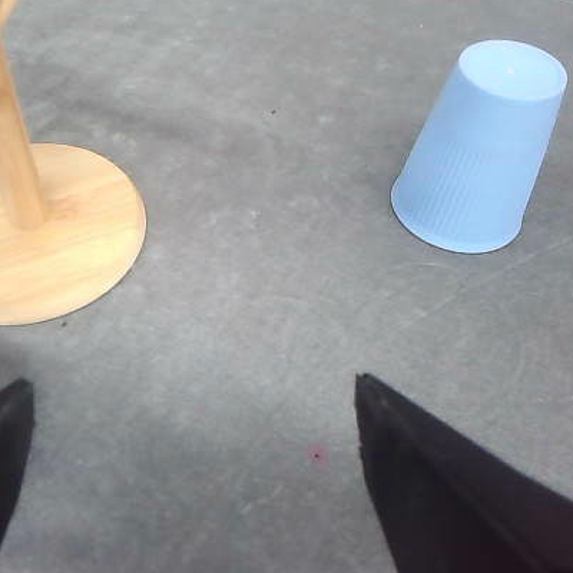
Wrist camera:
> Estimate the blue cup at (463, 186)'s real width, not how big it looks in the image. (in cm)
approximately 6.8 centimetres
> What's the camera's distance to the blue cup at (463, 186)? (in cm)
approximately 38.0 centimetres
